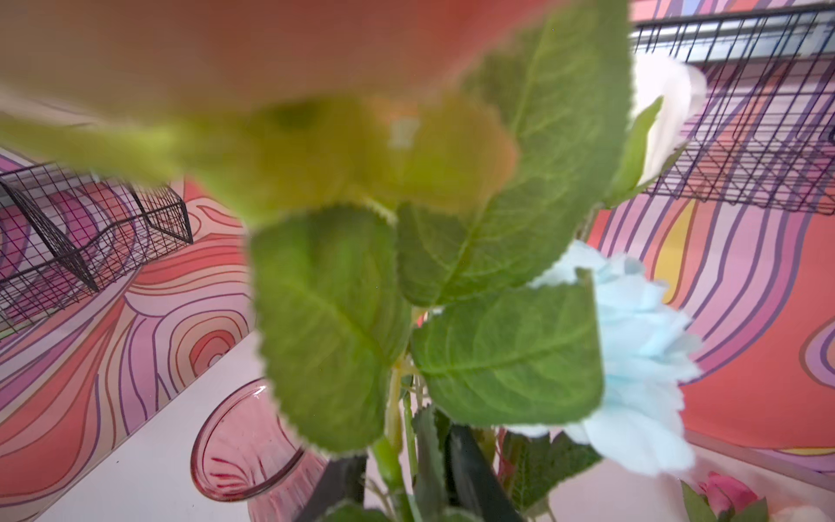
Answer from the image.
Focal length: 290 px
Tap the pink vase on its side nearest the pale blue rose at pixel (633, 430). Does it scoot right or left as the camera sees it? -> left
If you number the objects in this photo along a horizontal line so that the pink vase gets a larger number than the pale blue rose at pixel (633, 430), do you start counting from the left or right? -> right
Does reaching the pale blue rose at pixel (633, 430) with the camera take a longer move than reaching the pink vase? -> no
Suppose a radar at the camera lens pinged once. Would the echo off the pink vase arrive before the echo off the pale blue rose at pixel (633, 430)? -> no
